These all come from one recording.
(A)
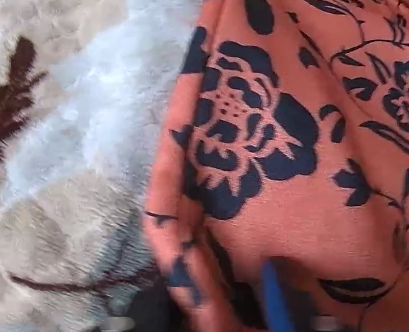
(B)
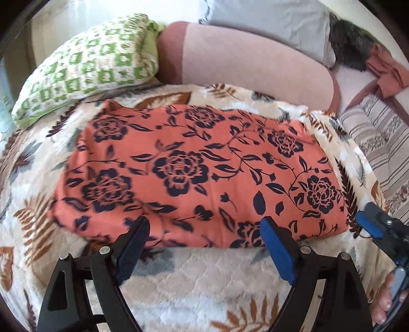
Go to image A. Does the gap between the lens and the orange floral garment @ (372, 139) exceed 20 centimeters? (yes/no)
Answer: no
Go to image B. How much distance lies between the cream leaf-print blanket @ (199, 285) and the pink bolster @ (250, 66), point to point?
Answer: Just about 55.7 centimeters.
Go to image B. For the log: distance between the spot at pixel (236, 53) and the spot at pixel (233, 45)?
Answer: Around 3.0 centimeters, point to point.
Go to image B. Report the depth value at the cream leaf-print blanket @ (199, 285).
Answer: 14.8 centimeters from the camera.
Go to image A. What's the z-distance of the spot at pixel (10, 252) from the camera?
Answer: Approximately 10.5 centimeters.
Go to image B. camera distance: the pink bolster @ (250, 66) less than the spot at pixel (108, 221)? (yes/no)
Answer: no
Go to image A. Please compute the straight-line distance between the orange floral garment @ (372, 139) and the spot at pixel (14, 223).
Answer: About 16.5 centimeters, straight-line.
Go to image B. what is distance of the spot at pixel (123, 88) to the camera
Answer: I'd estimate 32.2 centimeters.
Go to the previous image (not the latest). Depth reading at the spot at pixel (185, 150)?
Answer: I'd say 11.0 centimeters.
